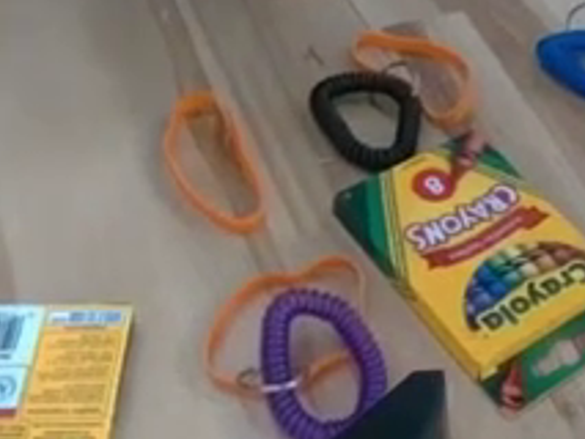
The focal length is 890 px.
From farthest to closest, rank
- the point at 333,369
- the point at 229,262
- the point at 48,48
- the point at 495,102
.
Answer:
1. the point at 48,48
2. the point at 495,102
3. the point at 229,262
4. the point at 333,369

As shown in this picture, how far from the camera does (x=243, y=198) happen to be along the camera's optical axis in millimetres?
376

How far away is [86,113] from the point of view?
0.413 meters

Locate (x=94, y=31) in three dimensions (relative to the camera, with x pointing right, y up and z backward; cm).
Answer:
(-9.0, 8.8, -45.0)

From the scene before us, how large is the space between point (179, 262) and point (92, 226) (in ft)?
0.130

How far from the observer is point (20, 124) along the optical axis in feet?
1.349

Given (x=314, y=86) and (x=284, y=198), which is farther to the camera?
(x=314, y=86)

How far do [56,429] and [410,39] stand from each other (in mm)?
238

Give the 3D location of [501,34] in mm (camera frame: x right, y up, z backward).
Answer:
(104, 93, -435)

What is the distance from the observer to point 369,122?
0.398m

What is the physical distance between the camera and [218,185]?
383 millimetres

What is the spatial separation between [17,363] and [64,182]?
0.301 feet

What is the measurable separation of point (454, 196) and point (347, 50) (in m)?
0.112

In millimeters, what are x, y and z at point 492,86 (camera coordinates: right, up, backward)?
(95, 63, -412)

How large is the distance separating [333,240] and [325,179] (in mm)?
33

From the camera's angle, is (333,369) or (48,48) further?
(48,48)

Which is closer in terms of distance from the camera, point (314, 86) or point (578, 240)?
point (578, 240)

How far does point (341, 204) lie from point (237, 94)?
86 mm

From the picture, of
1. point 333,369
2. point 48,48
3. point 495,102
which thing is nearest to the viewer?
point 333,369

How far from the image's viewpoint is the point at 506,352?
0.310 meters

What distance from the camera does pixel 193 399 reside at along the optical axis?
318mm

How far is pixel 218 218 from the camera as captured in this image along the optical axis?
1.200 feet

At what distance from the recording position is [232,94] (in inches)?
16.40
